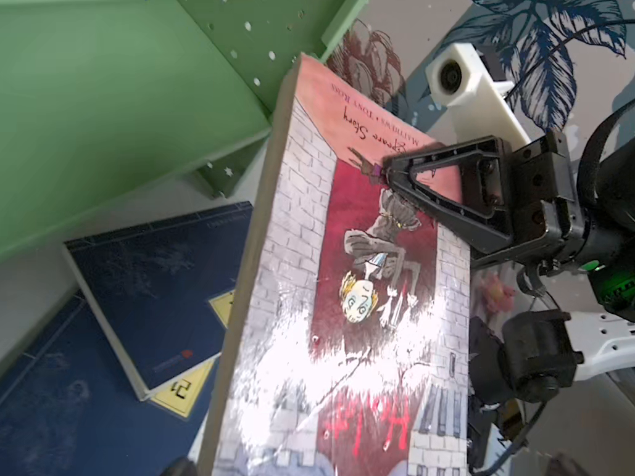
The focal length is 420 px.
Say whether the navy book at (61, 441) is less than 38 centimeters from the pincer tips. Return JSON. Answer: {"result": true}
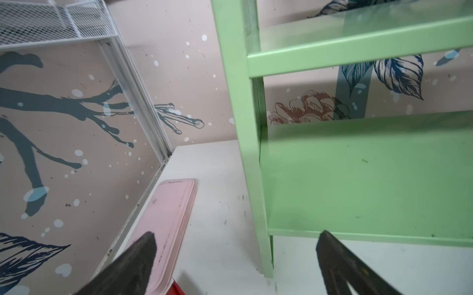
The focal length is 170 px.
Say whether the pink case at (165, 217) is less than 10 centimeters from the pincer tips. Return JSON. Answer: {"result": false}
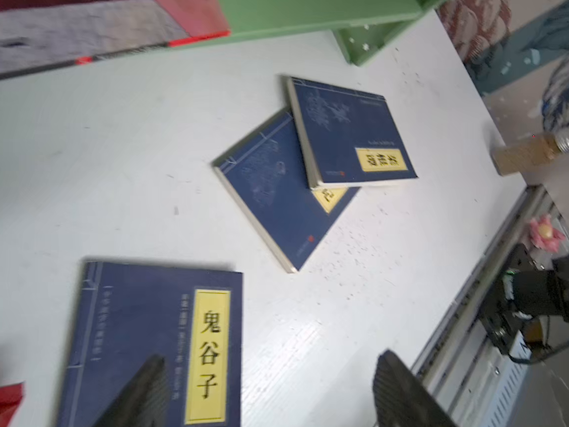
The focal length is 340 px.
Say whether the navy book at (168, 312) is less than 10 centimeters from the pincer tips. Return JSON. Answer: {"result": false}
